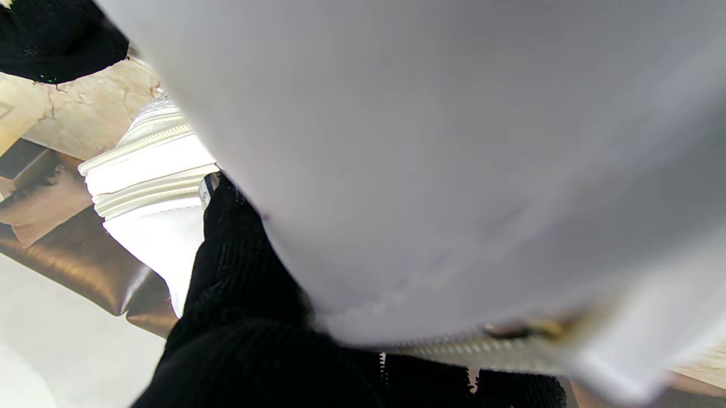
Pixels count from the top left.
(1) Work out how far the spot at x=29, y=351 is from the camera's viewpoint. I need it in centimeters. A rough figure will do. Format: JSON
Solution: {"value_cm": 43}
(2) how far away is the spot at x=104, y=233 from the spot at x=39, y=162
I need it in centimeters. A rough figure will do. Format: JSON
Solution: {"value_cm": 30}
(3) Looking at this photo, would you say the spot at x=55, y=189 is nearer to the camera than the spot at x=106, y=271? Format: JSON
Solution: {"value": false}
